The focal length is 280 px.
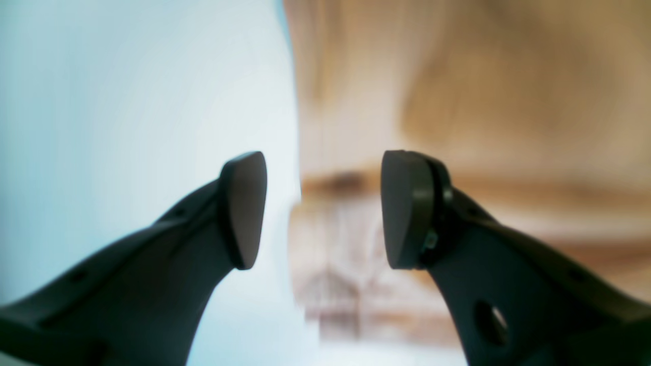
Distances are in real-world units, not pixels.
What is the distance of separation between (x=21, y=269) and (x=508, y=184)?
0.447 metres

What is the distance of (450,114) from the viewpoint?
13.1 centimetres

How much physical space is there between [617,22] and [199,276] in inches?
7.06

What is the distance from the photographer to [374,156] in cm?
14.0

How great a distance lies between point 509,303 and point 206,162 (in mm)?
173

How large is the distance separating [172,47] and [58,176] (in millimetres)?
172

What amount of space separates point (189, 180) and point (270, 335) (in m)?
0.113

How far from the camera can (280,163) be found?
0.522 ft

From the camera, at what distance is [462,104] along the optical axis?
0.130 metres

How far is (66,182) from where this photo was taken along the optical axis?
0.783ft

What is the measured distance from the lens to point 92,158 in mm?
222

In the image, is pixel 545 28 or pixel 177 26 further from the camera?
pixel 177 26

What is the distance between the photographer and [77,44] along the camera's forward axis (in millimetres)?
219

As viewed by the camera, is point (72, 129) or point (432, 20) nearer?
point (432, 20)

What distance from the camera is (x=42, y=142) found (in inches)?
9.81

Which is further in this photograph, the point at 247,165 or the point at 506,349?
the point at 247,165

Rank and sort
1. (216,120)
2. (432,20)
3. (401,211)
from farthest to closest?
(216,120) → (432,20) → (401,211)

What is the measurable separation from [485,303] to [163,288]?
0.082 m

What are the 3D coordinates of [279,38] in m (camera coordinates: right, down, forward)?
(-0.029, -0.082, 0.153)

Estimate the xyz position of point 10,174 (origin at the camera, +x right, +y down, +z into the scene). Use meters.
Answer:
(-0.328, -0.012, 0.276)

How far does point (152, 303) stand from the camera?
6.2cm

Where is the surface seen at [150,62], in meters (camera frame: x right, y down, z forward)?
(-0.125, -0.085, 0.190)

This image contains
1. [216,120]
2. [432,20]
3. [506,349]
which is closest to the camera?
[506,349]
